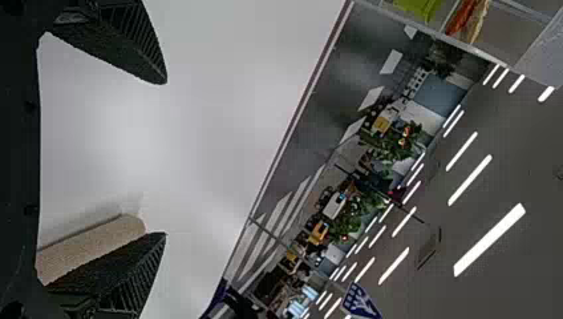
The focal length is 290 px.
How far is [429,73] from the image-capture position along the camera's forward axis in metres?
8.436

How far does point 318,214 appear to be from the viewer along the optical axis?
7.819 meters

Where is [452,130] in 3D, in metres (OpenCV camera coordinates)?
(4.814, -0.774, 8.071)

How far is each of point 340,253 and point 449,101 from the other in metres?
5.369

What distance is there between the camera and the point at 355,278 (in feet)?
24.639

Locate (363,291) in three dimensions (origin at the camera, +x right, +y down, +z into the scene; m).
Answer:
(1.007, 1.651, 3.538)

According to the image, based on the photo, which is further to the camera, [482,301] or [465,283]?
[465,283]

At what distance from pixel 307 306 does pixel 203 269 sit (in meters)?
7.746

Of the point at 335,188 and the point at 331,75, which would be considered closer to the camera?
the point at 331,75

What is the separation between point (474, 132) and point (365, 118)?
2548mm

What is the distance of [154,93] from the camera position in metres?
0.272

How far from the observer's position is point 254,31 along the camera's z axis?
0.346 m

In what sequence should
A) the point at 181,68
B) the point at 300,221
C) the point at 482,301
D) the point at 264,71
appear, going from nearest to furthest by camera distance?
the point at 181,68
the point at 264,71
the point at 482,301
the point at 300,221

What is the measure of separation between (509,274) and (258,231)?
3.226m

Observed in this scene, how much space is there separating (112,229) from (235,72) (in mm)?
234

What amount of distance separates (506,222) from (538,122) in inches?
78.43

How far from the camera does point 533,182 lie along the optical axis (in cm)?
351.4

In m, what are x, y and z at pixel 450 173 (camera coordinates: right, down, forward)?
(3.841, 0.344, 6.491)

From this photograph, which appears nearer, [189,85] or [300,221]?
[189,85]

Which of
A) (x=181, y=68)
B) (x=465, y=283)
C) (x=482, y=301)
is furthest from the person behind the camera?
(x=465, y=283)

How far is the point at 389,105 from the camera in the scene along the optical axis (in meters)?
8.215

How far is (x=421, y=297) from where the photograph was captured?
4251mm

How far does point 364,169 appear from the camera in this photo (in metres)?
7.919
